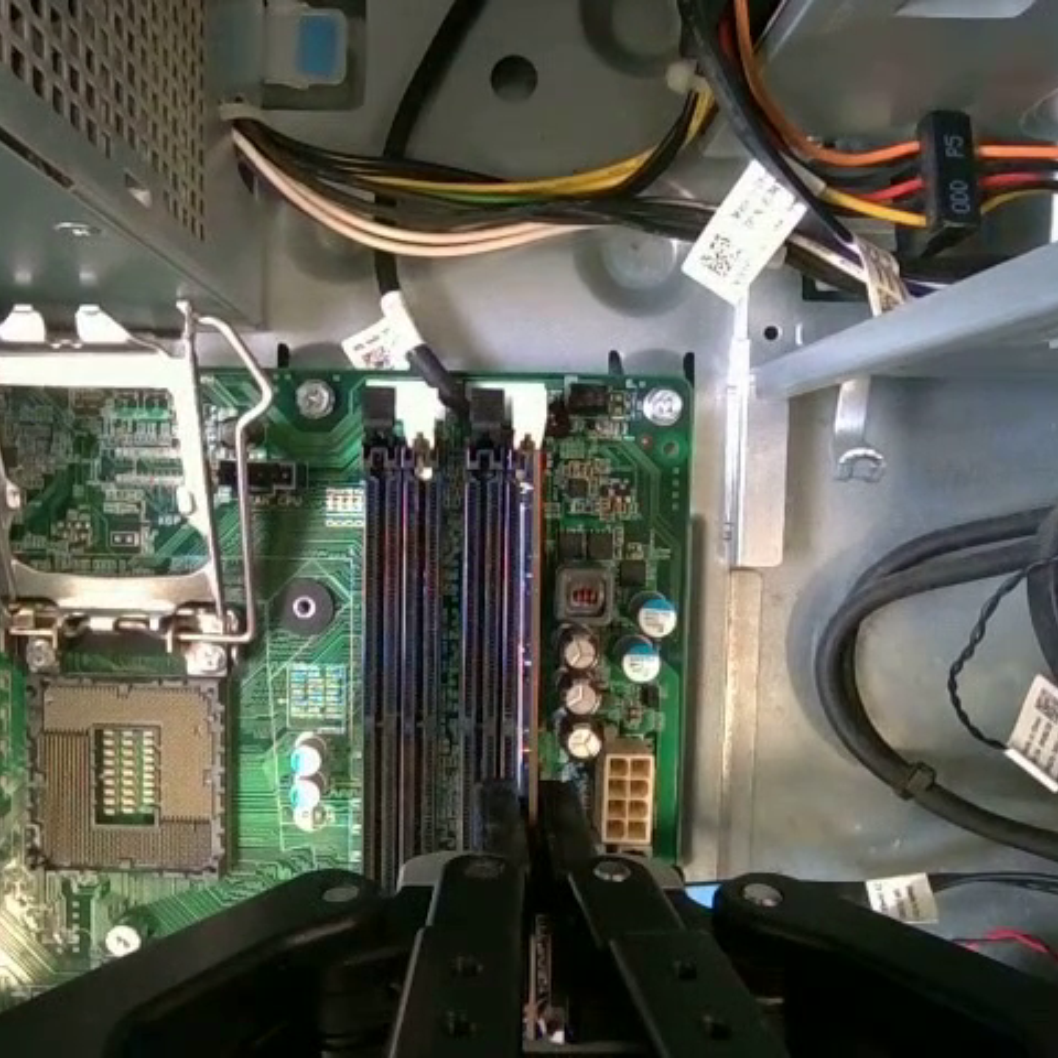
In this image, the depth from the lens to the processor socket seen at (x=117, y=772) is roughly 186 mm.
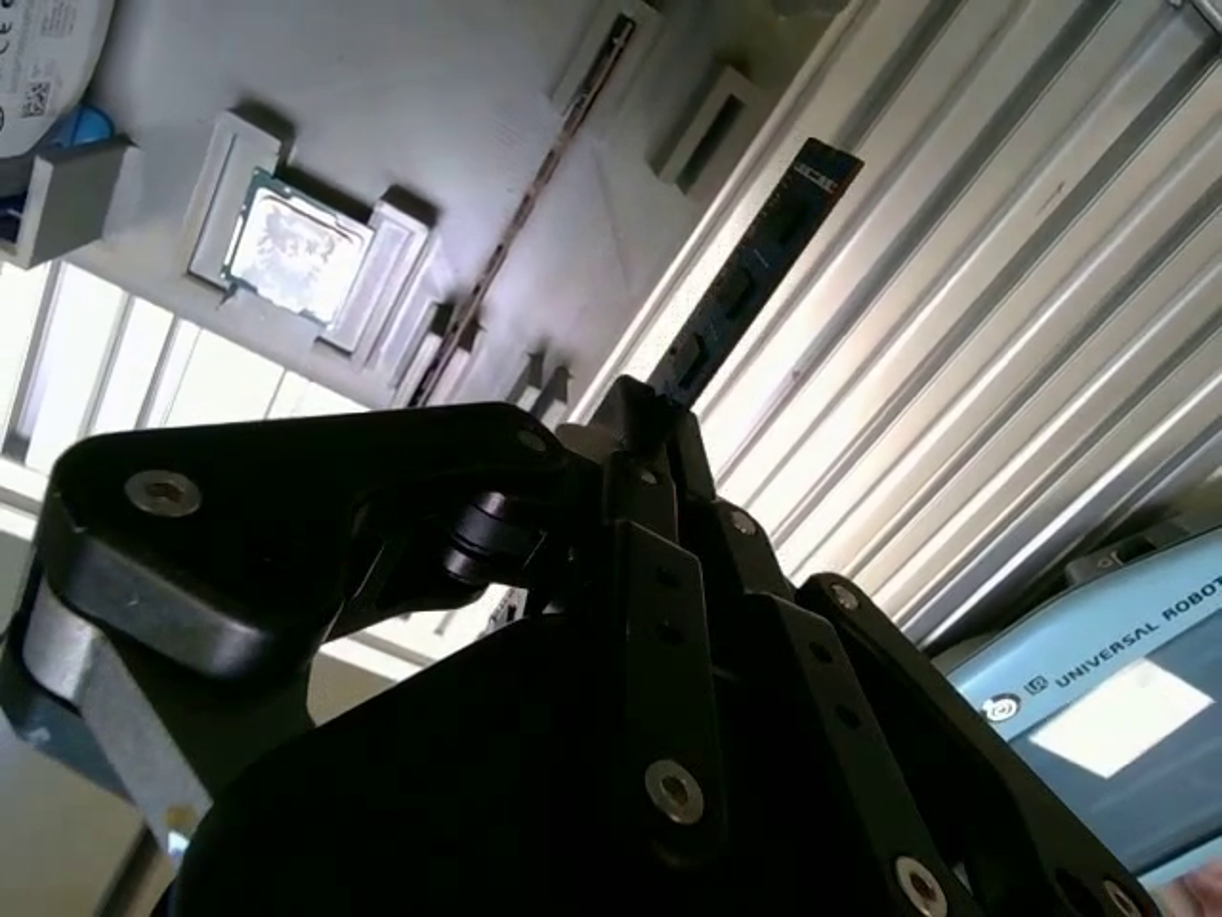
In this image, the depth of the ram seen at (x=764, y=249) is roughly 135 mm.
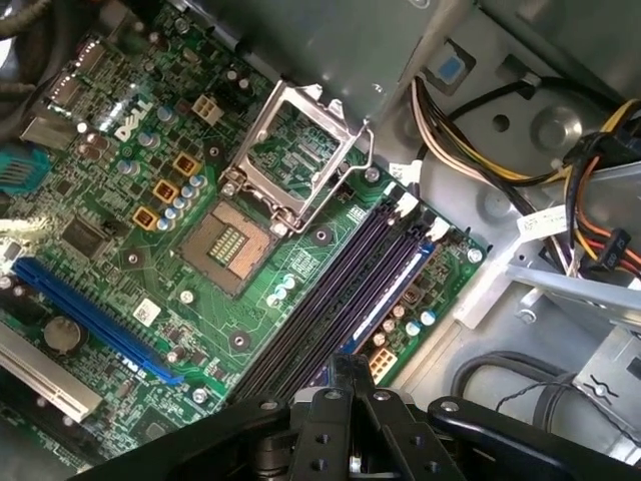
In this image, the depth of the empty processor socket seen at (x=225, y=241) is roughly 220 mm.
